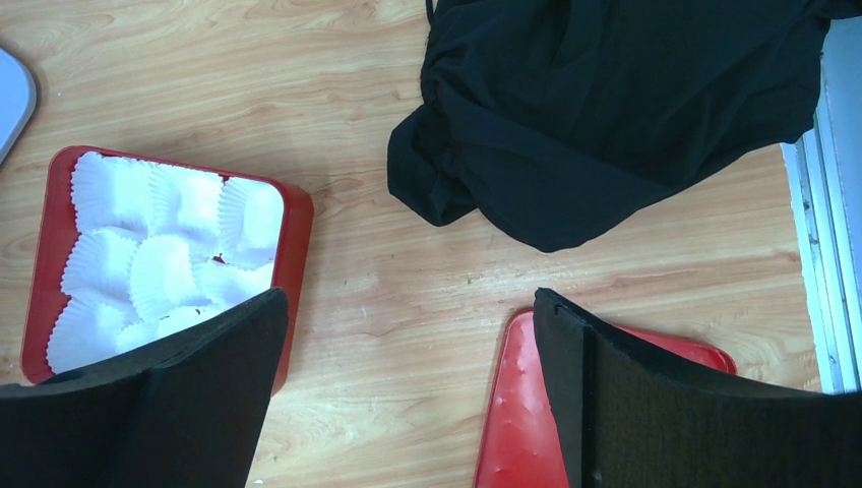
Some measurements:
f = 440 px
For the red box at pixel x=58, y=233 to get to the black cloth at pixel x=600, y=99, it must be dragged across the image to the right.
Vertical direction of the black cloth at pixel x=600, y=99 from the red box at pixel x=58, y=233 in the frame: up
